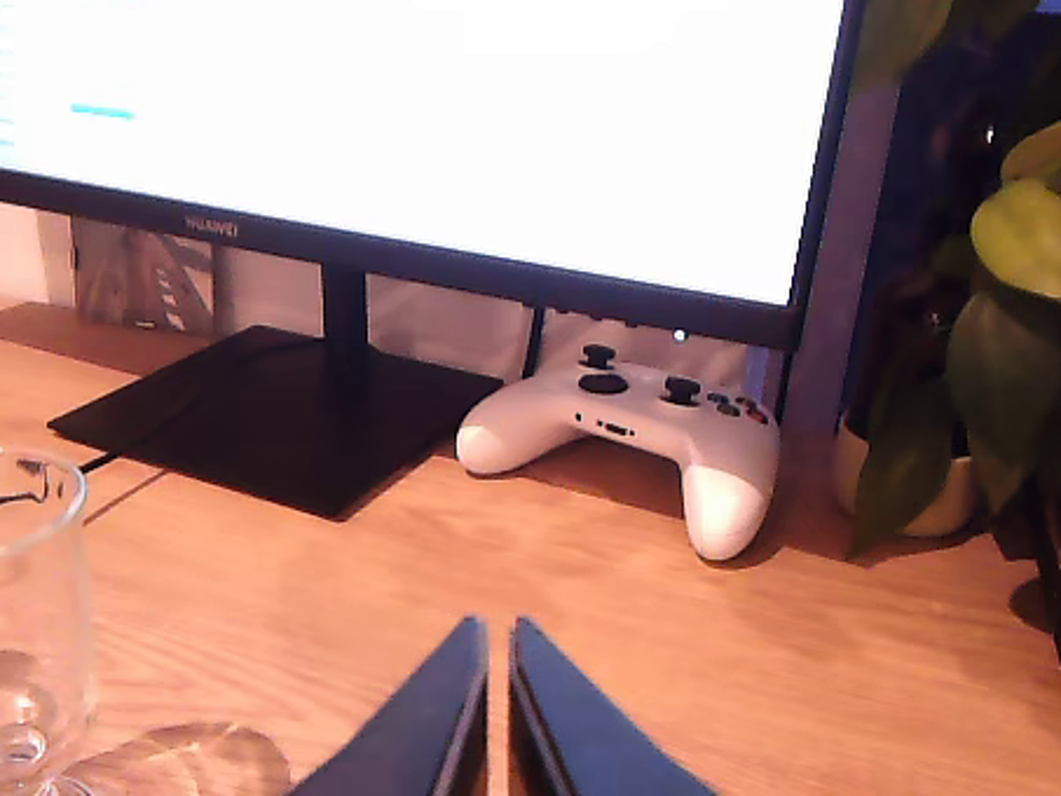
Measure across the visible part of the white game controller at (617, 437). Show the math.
Real span ≈ 14.5 cm
Opposite edges: (494, 392), (771, 495)
Apparent span = √((771 - 494)² + (495 - 392)²) = 296 px
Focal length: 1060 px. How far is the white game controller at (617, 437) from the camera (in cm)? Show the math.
Depth = focal length × real span / apparent span = 1060 × 14.5 / 296 = 51.9 cm
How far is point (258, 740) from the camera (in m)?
0.35
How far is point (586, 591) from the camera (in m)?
0.44
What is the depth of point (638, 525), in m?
0.49
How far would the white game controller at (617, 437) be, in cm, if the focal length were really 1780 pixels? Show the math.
Depth = focal length × real span / apparent span = 1780 × 14.5 / 296 = 87.2 cm
